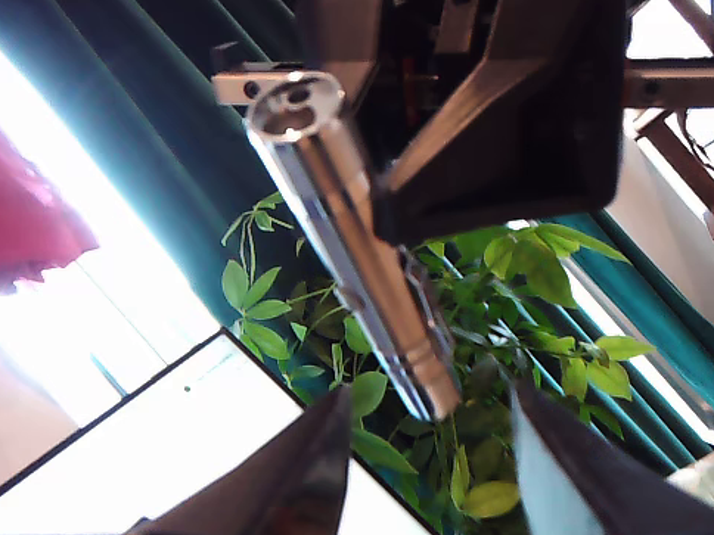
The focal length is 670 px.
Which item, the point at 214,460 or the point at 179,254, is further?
the point at 179,254

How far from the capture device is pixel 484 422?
26.12 inches

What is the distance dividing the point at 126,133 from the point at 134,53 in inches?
4.51

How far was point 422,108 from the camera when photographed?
19.8cm

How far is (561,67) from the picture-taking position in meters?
0.155

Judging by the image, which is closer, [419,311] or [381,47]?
[419,311]

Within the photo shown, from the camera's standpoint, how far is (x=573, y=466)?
93 mm

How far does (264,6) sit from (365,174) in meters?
1.183

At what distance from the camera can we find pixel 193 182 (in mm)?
923

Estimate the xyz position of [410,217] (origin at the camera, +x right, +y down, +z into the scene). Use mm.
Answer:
(11, -10, 134)

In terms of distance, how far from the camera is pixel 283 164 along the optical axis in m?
0.110

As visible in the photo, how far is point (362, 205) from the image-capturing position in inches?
4.77

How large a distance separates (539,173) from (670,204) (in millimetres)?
3136

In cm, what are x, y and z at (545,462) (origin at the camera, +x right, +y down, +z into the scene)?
(3.0, 3.1, 10.4)

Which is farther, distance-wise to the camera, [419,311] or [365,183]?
[419,311]

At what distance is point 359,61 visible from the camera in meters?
0.172

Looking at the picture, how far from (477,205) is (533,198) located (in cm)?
2.0
